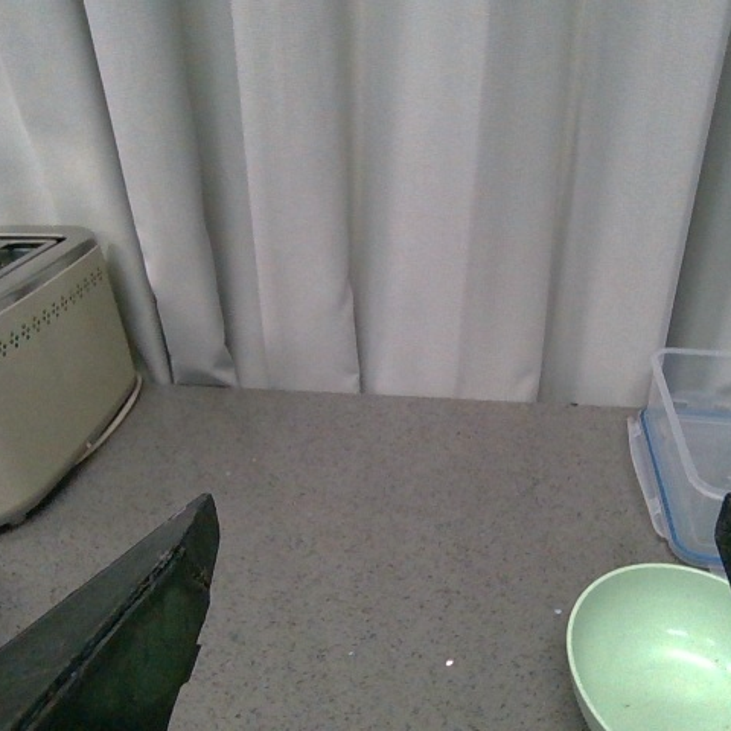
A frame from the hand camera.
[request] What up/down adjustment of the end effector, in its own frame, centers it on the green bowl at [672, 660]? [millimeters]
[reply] The green bowl at [672, 660] is 275 millimeters down.
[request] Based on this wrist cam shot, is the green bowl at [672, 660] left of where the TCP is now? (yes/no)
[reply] No.
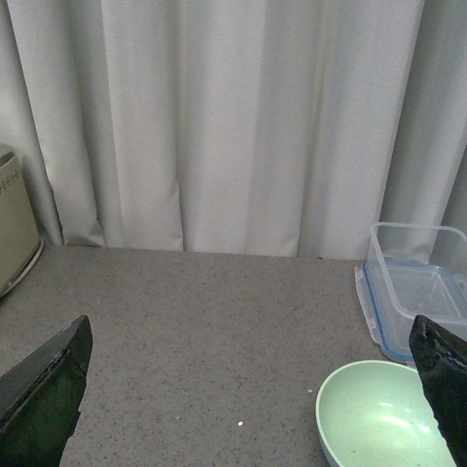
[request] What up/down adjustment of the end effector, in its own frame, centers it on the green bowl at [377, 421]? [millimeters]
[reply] The green bowl at [377, 421] is 274 millimeters down.
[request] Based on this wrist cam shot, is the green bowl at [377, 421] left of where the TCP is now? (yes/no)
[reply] No.
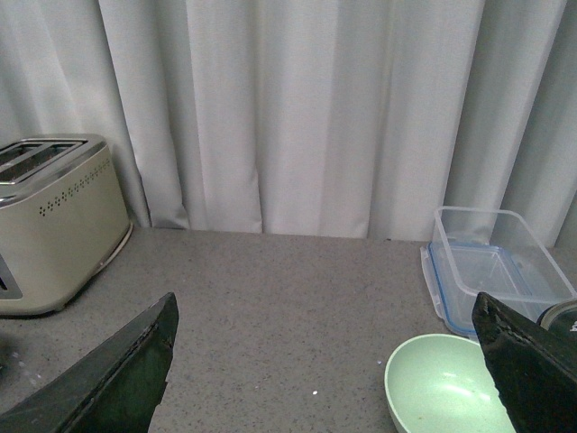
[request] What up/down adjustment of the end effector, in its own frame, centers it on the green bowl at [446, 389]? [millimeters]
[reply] The green bowl at [446, 389] is 275 millimeters down.
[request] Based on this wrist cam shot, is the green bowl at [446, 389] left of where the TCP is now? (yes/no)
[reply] No.
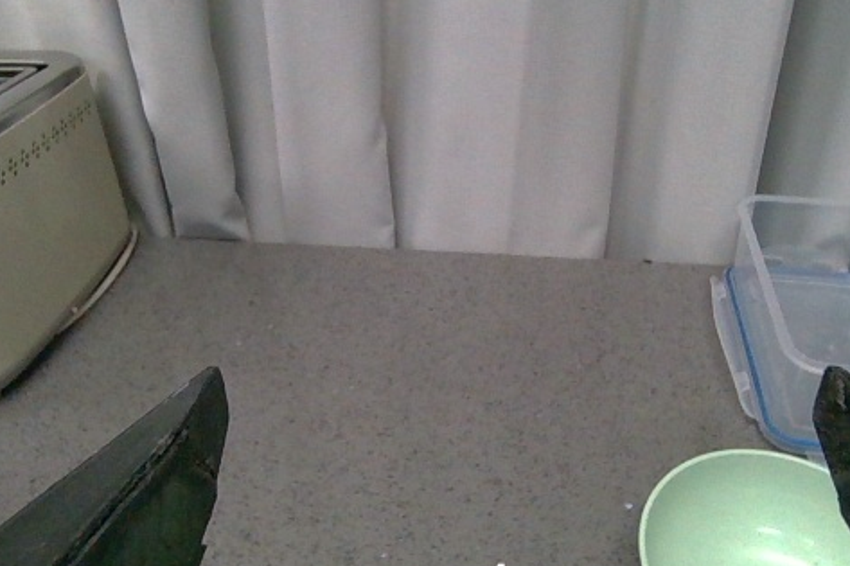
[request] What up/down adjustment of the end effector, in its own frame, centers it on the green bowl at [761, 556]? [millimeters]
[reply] The green bowl at [761, 556] is 274 millimeters down.
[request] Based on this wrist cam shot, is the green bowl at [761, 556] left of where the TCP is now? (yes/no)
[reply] No.
